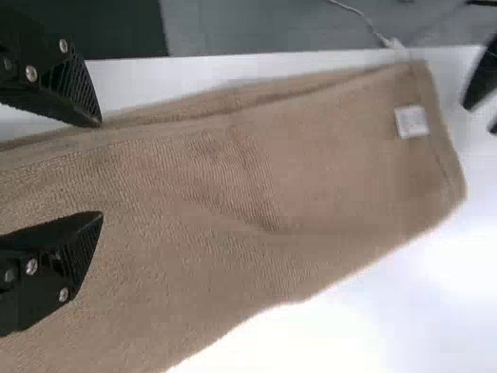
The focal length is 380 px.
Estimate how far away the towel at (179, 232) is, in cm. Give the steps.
Physical span ≈ 17.1 cm
Edges: (149, 106), (207, 345)
Span in the image = √((207 - 149)² + (345 - 106)²) = 246 px
Depth = focal length · physical span / span in the image = 380 · 17.1 / 246 = 26.4 cm
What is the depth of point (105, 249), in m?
0.231
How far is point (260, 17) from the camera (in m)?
1.256
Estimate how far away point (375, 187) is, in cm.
34.3
